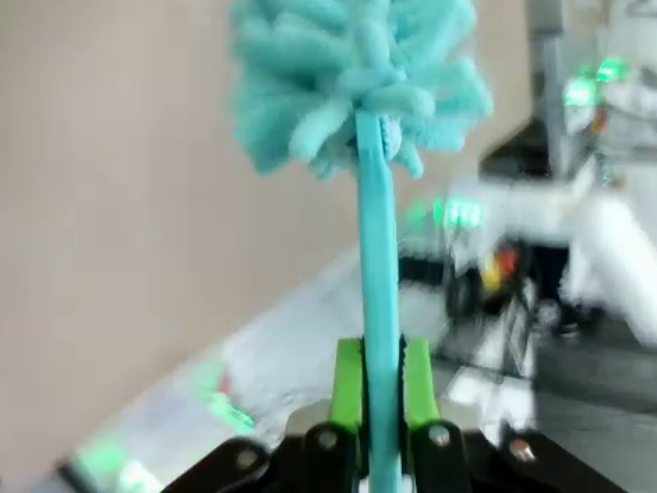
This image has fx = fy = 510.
- Distance of the spot at pixel (222,492) from the lens?
- approx. 9.3 centimeters
- What distance is there between the spot at pixel (112,211) and the duster located at (352,18)?
- approx. 30.5 centimeters
- Tell me how far into the scene the duster located at (352,18) sits, measured from the camera.
- approx. 13.0 centimeters
- Estimate the camera's range to the spot at pixel (508,42).
- approx. 95.0 centimeters
